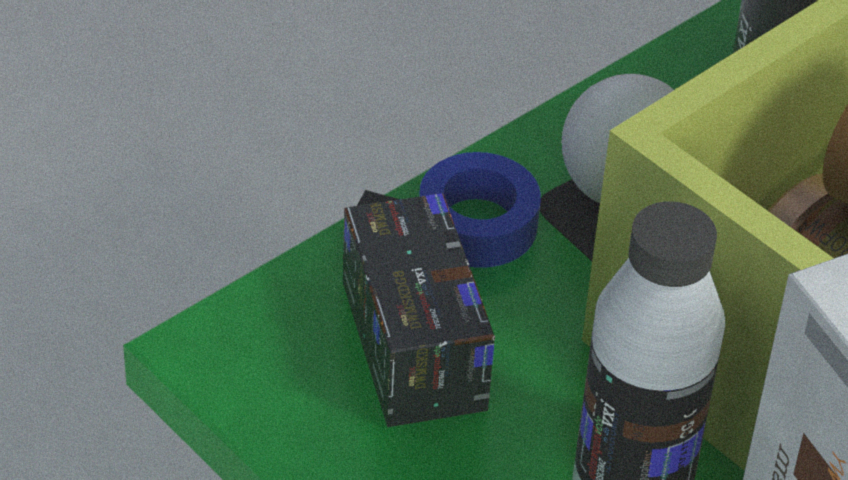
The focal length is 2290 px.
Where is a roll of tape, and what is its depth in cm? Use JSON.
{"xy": [496, 188], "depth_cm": 101.4}
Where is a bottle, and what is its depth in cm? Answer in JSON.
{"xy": [653, 353], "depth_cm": 82.1}
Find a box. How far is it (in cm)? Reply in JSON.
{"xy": [417, 310], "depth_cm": 90.9}
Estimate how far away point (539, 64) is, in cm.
200.7
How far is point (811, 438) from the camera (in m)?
0.746
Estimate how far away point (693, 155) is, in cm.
90.9
